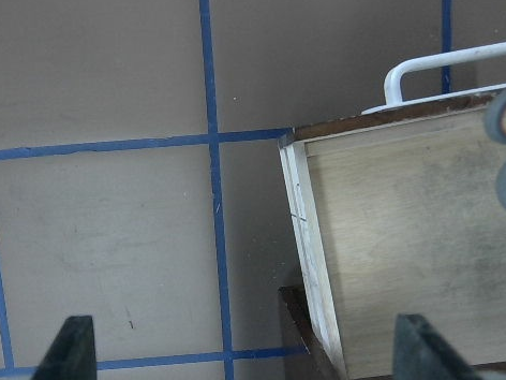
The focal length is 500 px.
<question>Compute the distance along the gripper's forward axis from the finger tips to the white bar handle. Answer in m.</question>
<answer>Approx. 0.237 meters.</answer>
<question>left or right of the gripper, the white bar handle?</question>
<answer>Right.</answer>
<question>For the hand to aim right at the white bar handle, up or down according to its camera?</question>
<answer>Up.</answer>
